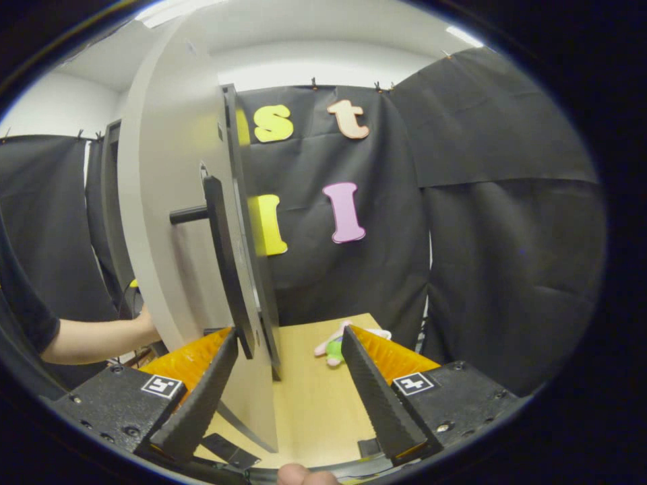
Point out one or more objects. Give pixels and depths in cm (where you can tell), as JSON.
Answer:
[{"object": "small soft toy", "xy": [333, 344], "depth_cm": 65.4}, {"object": "sleeve", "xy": [34, 320]}, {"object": "open cabinet door", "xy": [174, 222]}, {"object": "wooden counter", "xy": [316, 410], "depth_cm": 39.7}]

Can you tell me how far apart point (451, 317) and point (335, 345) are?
0.669 m

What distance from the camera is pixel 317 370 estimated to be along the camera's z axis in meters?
0.572

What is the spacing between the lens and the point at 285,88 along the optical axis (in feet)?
2.871

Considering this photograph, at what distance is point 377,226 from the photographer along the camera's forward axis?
0.997 m

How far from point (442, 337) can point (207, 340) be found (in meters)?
1.251

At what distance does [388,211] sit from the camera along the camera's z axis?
0.997 metres

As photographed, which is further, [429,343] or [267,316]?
[429,343]

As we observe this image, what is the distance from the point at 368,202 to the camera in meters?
0.979

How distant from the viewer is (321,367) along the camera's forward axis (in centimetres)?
58.8

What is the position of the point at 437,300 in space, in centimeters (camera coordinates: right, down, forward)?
(62.0, 33.8, 100.5)

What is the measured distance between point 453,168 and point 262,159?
2.860 feet

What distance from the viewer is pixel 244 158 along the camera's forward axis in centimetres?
47.4

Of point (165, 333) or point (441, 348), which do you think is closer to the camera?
point (165, 333)

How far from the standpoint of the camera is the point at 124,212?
7.4 centimetres

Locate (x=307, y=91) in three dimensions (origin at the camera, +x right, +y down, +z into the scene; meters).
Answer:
(-0.034, -0.933, 0.904)

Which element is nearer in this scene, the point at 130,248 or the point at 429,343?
the point at 130,248

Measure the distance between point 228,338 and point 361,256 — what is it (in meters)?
0.916
